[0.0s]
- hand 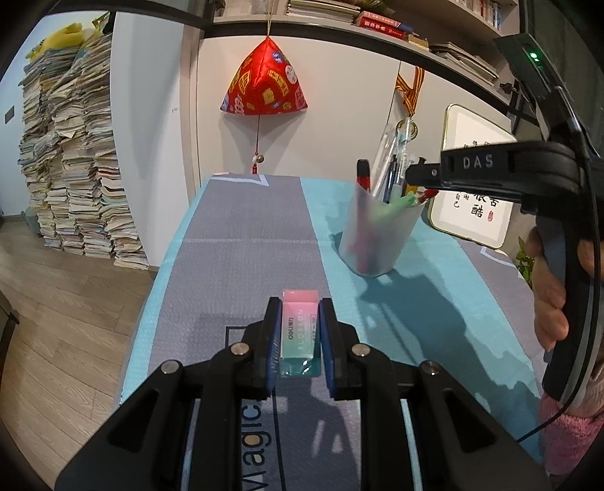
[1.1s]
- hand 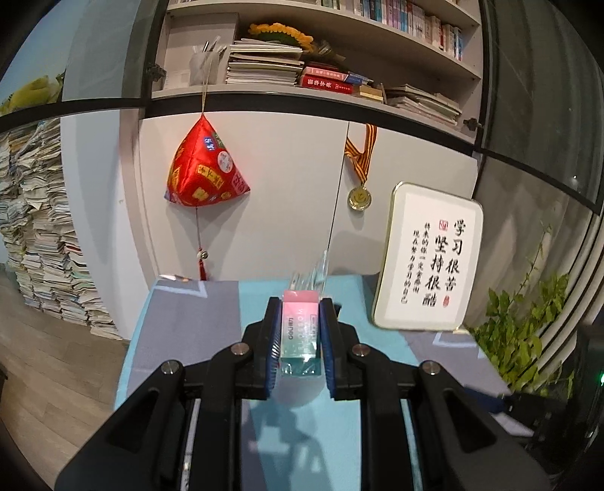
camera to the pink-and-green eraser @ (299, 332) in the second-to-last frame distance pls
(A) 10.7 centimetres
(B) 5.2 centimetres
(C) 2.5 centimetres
A
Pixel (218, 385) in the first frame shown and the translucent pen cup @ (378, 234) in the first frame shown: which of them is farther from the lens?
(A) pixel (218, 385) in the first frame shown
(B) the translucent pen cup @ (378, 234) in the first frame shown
B
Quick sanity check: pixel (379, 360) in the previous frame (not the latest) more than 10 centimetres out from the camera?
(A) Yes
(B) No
B
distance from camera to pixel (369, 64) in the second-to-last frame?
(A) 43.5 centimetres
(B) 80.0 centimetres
A
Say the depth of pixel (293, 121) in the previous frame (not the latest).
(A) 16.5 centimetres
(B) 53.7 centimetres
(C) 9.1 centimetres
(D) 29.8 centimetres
B
